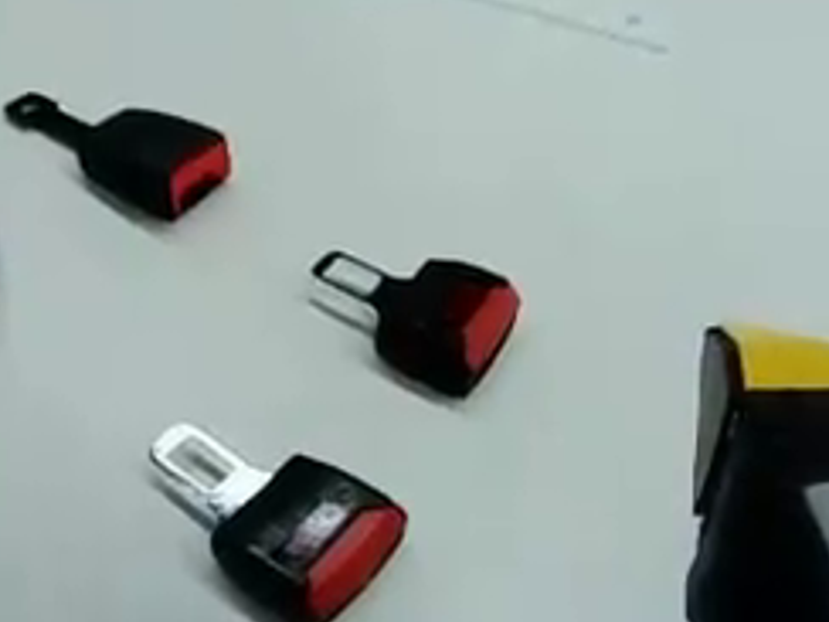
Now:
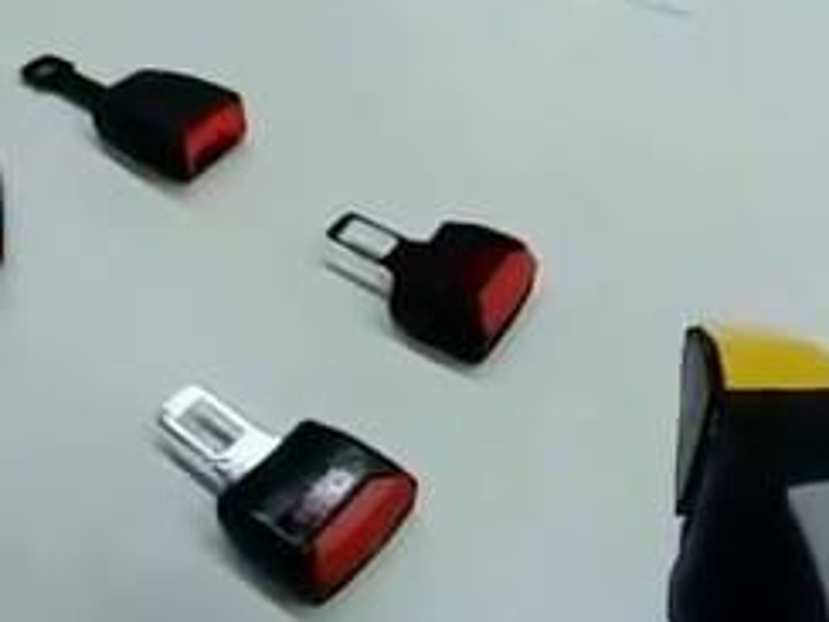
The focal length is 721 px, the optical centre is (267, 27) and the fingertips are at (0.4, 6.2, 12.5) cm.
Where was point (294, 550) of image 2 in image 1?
[287, 581]
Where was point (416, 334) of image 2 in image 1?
[402, 370]
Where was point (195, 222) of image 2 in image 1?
[181, 261]
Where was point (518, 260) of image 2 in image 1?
[501, 296]
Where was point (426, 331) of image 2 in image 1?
[412, 367]
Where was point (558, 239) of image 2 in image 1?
[540, 273]
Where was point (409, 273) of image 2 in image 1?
[393, 310]
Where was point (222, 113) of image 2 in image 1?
[207, 153]
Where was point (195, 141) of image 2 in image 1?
[180, 180]
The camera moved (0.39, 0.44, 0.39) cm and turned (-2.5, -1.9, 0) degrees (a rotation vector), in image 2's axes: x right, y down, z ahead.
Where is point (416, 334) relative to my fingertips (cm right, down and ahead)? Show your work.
In image 1: (402, 370)
Lens distortion: too large to triangulate
Depth: about 26.0 cm
Right of the camera: about 5.8 cm
Down from the camera: about 12.1 cm
Offset = (right, down, depth) - fingertips = (5.8, 12.1, 26.0) - (0.4, 6.2, 12.5) = (5.4, 5.9, 13.5) cm
Is that point where the fingertips would close? no
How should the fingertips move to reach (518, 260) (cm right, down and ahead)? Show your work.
In image 1: (501, 296)
Lens distortion: too large to triangulate
Depth: about 26.7 cm
Right of the camera: about 10.1 cm
Down from the camera: about 9.4 cm
Offset = (right, down, depth) - fingertips = (10.1, 9.4, 26.7) - (0.4, 6.2, 12.5) = (9.7, 3.2, 14.2) cm
Is that point where the fingertips would close? no
